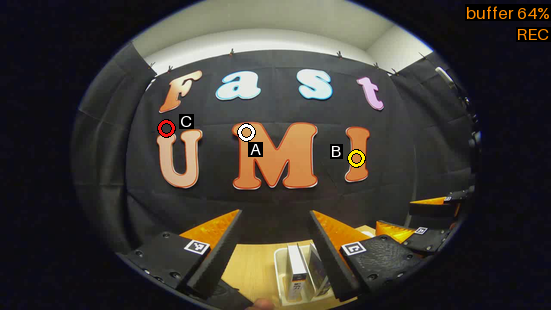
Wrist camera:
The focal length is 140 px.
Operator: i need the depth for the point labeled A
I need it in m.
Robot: The camera is 0.583 m from the point labeled A.
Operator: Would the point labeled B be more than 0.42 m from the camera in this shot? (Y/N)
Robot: Y
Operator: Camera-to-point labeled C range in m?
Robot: It's 0.570 m away.
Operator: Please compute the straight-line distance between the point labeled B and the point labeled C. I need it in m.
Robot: Straight line: 1.021 m.
